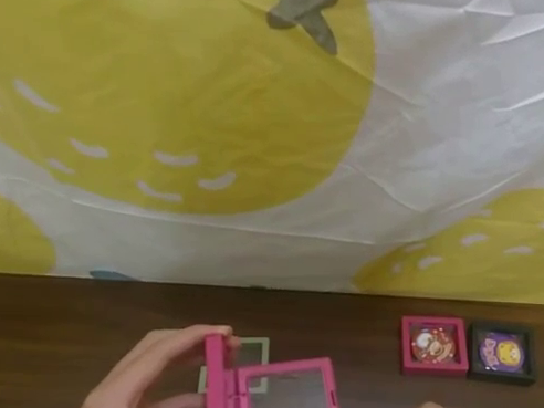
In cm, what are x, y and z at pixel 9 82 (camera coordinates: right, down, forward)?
(-16.9, -8.7, 40.9)

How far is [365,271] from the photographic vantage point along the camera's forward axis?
23.40 inches

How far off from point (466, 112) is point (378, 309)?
0.33 meters

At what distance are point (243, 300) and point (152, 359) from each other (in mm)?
351

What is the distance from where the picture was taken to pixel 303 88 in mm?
368

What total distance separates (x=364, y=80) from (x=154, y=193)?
0.21 meters

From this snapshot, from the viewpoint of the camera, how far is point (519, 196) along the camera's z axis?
46.4 cm

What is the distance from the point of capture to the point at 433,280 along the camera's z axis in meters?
0.60

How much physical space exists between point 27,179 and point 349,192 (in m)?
0.28

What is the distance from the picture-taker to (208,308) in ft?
2.31

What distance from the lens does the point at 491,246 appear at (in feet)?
1.76

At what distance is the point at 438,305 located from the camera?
0.64 meters

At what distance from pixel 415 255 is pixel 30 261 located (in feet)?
1.38

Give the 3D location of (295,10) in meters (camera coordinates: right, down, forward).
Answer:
(0.014, -0.118, 0.325)

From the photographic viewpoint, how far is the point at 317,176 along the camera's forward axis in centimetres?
44.1

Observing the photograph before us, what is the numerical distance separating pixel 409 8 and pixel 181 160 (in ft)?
0.66

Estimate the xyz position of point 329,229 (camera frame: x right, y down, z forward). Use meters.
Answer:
(0.051, 0.025, 0.497)

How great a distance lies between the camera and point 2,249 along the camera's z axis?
635 mm
